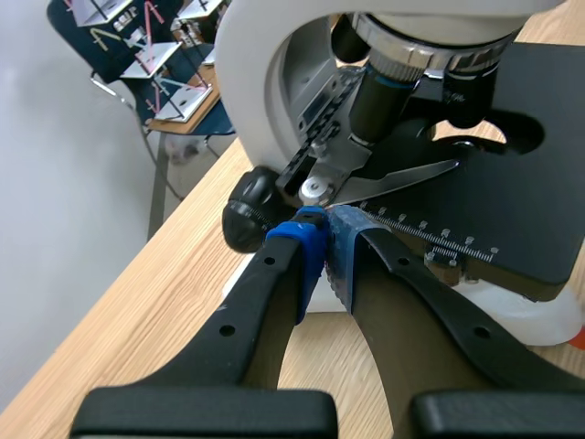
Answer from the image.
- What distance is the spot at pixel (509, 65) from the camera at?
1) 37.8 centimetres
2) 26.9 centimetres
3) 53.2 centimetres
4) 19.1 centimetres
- 4) 19.1 centimetres
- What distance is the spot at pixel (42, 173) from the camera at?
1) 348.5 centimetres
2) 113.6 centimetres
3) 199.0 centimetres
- 2) 113.6 centimetres
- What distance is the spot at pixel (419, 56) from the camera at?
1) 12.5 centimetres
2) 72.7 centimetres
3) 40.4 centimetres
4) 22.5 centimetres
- 1) 12.5 centimetres
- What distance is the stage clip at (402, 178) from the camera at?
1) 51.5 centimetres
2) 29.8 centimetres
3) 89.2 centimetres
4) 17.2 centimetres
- 4) 17.2 centimetres
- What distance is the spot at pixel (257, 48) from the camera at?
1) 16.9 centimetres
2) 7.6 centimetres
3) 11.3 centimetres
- 1) 16.9 centimetres
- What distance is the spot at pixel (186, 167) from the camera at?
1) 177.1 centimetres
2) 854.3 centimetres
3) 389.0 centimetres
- 1) 177.1 centimetres
